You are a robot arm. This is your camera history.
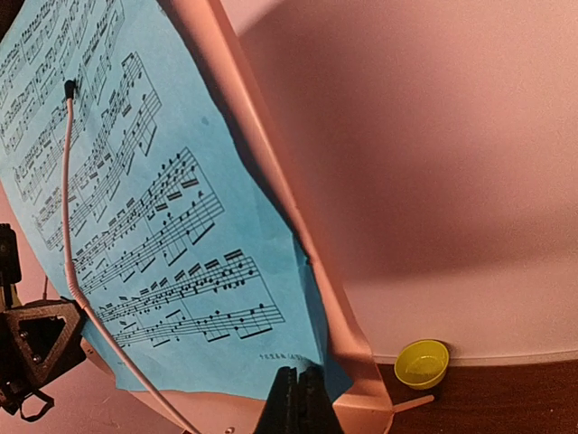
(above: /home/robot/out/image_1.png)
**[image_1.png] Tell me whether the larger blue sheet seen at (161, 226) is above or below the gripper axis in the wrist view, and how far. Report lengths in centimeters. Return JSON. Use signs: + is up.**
{"up_cm": 4.0}

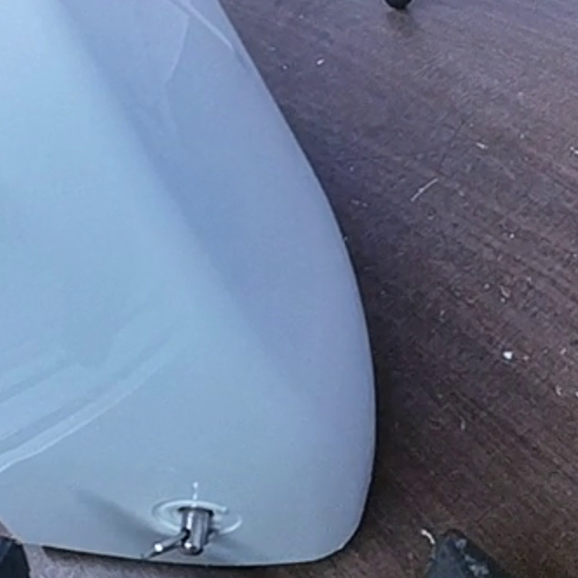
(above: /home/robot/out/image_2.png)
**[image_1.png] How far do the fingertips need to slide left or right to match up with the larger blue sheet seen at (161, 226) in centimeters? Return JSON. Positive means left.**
{"left_cm": 5.1}

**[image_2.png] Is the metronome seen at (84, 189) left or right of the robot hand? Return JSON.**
{"answer": "left"}

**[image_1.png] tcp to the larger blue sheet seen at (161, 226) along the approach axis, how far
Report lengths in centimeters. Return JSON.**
{"answer_cm": 3.5}

